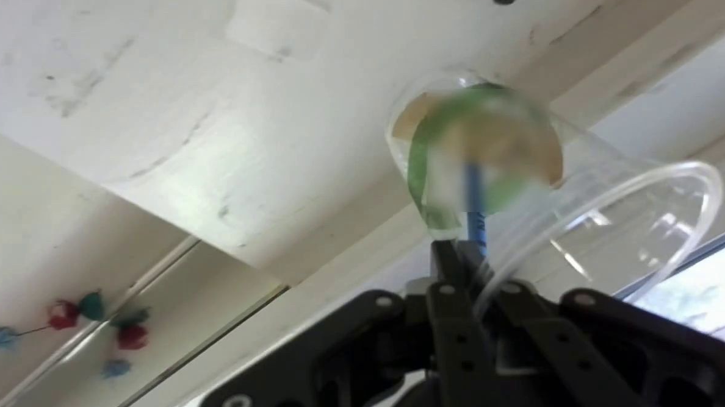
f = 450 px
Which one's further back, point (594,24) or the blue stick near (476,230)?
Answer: point (594,24)
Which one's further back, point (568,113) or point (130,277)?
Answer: point (130,277)
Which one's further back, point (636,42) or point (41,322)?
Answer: point (41,322)
